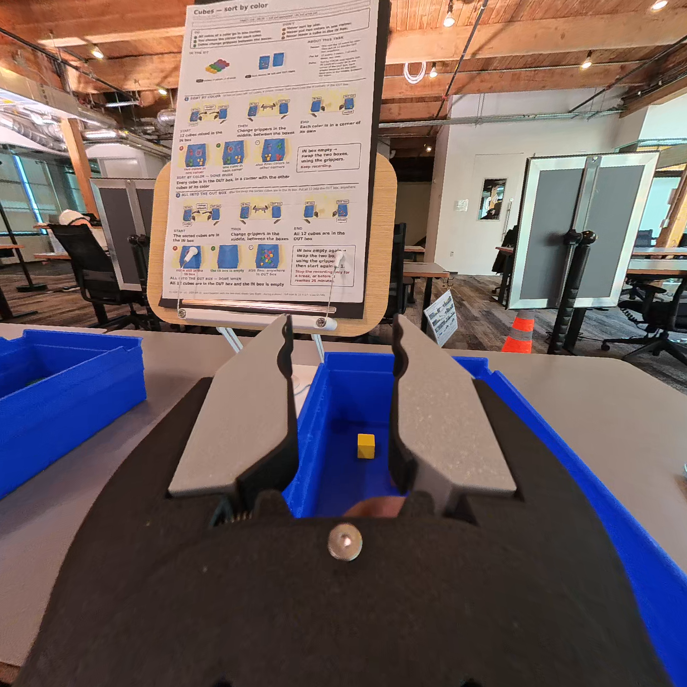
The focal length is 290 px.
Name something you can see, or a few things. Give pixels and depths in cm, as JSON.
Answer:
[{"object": "rounded wooden board", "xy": [383, 241], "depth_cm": 35.8}, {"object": "printed instruction sheet", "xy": [275, 149], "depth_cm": 38.2}, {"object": "orange traffic cone", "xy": [519, 332], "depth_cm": 167.7}]

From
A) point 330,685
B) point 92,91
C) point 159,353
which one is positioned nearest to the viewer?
point 330,685

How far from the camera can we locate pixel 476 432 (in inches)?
2.94

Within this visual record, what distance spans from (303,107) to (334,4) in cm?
15.1

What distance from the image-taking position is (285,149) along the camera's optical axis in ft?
1.25

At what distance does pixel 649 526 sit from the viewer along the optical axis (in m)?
0.27

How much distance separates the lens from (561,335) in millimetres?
651

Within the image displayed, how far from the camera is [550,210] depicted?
599 mm

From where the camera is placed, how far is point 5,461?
0.29m

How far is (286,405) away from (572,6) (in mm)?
5938

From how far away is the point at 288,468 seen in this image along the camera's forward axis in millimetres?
73

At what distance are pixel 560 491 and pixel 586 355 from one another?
3.16 meters

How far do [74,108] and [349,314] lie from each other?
6.79 meters

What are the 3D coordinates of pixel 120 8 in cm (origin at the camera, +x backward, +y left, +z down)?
(-320.3, 248.3, -372.0)

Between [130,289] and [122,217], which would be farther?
[130,289]

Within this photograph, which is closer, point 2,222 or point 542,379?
point 542,379

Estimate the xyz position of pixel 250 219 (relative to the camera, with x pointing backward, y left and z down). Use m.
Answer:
(-0.384, 0.124, -0.165)

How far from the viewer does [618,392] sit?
48.9 cm
